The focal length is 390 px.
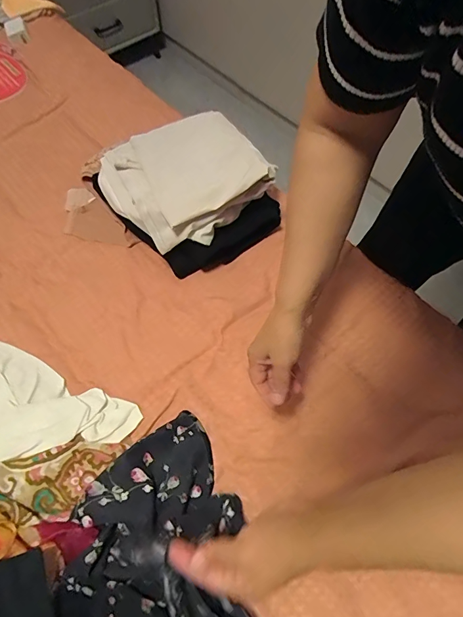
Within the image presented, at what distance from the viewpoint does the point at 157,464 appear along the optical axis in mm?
543

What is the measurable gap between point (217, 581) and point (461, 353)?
0.488 metres

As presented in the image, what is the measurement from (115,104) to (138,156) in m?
0.451

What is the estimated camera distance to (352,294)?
662 mm

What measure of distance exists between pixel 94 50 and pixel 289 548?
1237 millimetres

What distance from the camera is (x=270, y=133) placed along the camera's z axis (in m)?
1.782

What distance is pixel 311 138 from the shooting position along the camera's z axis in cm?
39.0

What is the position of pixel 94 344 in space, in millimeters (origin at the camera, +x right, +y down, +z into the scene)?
(-229, 60, 651)

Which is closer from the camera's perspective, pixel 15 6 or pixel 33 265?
pixel 33 265

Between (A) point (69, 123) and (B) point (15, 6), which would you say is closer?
(A) point (69, 123)

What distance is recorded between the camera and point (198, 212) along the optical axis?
0.610 meters

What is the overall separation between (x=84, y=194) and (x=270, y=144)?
122.1cm

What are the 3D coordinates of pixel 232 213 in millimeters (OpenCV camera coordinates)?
(1, -161, 658)

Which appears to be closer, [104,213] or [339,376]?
[339,376]

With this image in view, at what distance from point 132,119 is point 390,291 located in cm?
80.9

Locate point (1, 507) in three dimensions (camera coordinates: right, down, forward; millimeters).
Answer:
(-287, 248, 488)

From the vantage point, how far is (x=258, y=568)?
323mm

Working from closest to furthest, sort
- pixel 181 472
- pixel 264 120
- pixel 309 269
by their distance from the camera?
1. pixel 309 269
2. pixel 181 472
3. pixel 264 120

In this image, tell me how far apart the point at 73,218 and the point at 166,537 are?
58.4 cm

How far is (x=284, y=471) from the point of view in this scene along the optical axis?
54.8cm

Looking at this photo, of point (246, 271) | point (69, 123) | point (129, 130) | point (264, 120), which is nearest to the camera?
point (246, 271)

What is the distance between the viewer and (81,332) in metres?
0.667

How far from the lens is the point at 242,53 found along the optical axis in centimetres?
172.8
